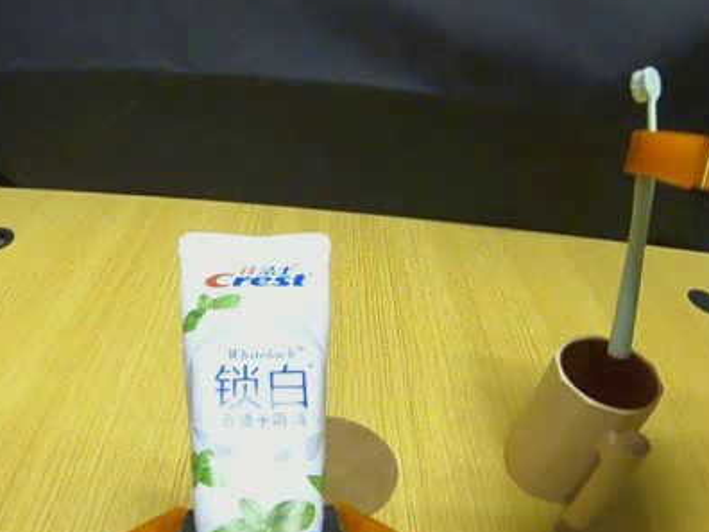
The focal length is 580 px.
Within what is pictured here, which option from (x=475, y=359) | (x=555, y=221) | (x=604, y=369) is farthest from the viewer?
(x=555, y=221)

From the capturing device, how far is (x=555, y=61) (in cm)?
54.1

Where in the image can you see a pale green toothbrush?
[636, 255]

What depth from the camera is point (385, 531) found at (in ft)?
0.410

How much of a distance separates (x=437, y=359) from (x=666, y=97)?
1.471 feet

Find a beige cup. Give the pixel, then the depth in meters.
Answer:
(580,418), 0.276 meters

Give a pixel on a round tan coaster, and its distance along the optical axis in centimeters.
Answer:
(367,463), 31.9 centimeters

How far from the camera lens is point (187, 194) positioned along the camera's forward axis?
62.4cm

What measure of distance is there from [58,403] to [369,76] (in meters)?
0.451

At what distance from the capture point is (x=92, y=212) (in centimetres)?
56.3

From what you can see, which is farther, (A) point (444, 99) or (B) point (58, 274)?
(A) point (444, 99)

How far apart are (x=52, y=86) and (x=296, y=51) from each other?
275mm

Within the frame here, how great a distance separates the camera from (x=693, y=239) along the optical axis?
2.300ft

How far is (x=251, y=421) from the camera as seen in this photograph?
0.384ft

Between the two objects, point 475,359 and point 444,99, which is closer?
point 475,359

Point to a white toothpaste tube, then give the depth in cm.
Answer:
(258, 398), 11.9 cm

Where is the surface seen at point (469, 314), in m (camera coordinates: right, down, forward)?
(0.100, 0.047, 0.481)

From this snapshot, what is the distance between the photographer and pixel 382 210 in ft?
2.135

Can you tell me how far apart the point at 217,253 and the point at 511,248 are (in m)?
0.530

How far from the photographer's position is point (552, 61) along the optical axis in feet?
1.778

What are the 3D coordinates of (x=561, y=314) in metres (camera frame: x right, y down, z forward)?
(0.194, 0.050, 0.504)
